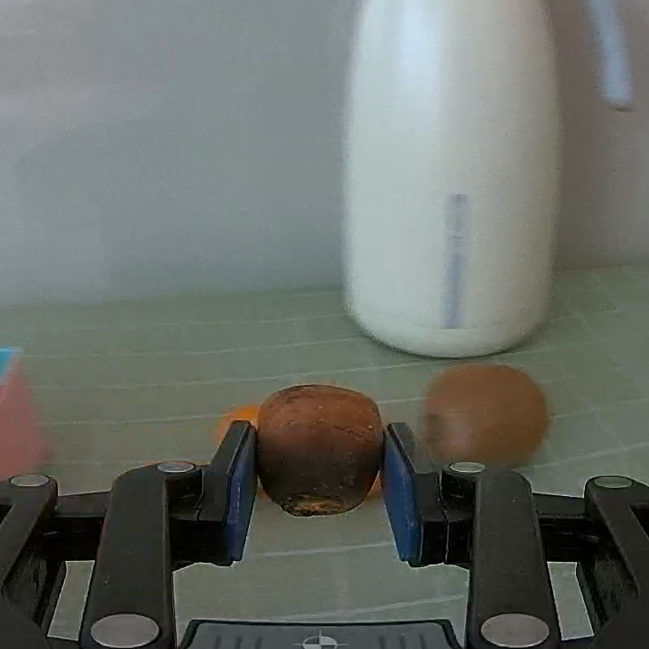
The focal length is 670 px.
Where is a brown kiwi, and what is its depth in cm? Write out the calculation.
Pixel: (318, 436)
Opposite edges: (319, 385), (319, 514)
Size in the image = 514 - 385 = 129 px
True size ~ 2.6 cm
Distance = focal length * true size / size in the image = 670 * 2.6 / 129 = 13.5 cm
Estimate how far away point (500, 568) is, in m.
0.072
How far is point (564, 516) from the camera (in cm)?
9.2
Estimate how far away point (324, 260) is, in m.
0.495
